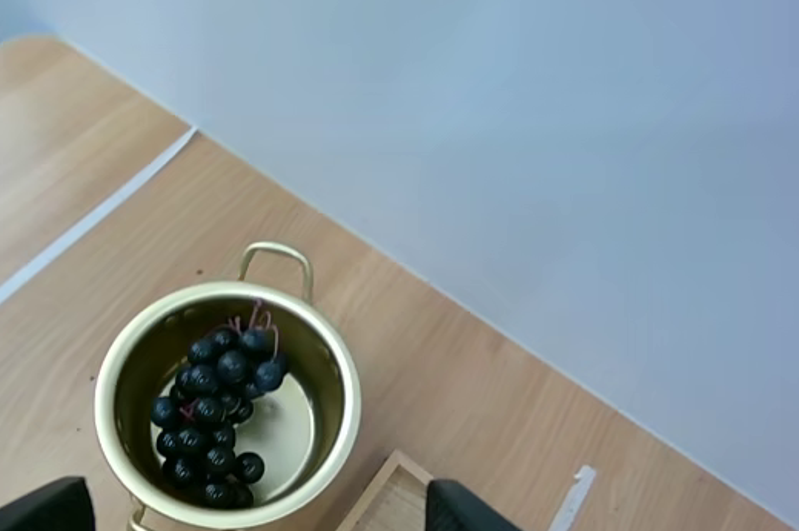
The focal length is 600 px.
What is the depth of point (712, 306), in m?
0.351
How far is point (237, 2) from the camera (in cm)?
40.6
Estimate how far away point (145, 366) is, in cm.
40.0
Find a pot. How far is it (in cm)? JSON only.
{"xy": [303, 427], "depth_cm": 43.2}
